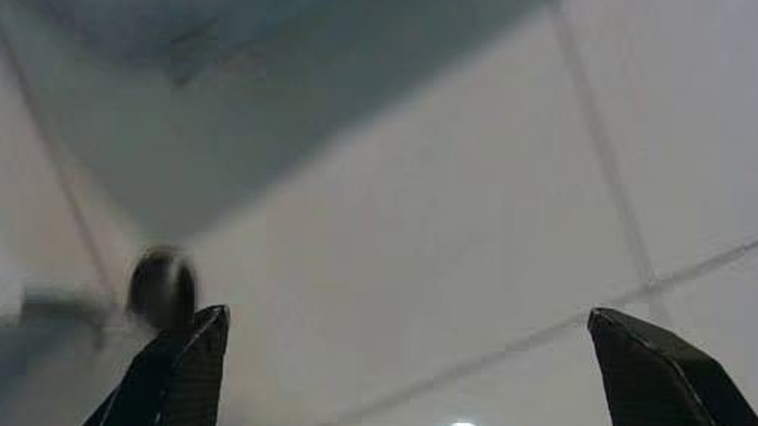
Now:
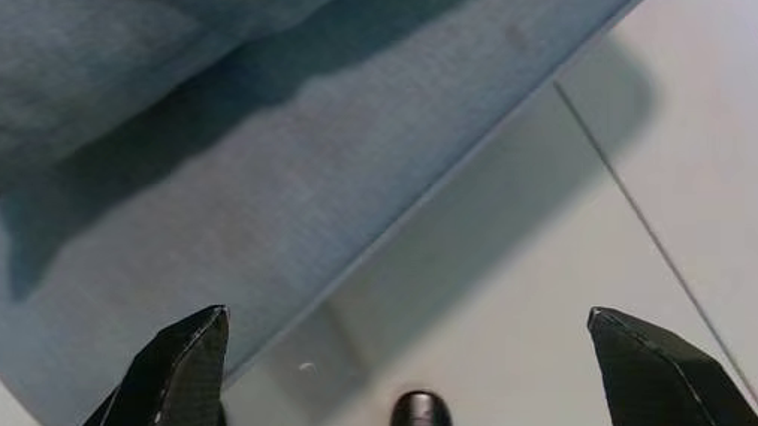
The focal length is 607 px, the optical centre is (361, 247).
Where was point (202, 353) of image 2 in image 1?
on the gripper
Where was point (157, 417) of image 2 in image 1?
on the gripper
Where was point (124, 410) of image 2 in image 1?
on the gripper
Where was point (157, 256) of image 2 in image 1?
out of view
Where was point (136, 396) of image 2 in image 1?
on the gripper
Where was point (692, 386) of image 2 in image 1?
on the gripper
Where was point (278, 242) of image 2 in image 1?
out of view
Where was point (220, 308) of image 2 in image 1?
on the gripper
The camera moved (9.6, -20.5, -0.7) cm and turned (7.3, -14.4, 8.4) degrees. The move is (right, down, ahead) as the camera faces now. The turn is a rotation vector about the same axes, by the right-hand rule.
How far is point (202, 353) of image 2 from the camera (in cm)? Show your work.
Match in image 1: it moves with the camera, so can't triangulate
Depth by eye ~ 9.7 cm
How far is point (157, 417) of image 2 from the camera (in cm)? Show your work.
Match in image 1: it moves with the camera, so can't triangulate
Depth by eye ~ 7.8 cm
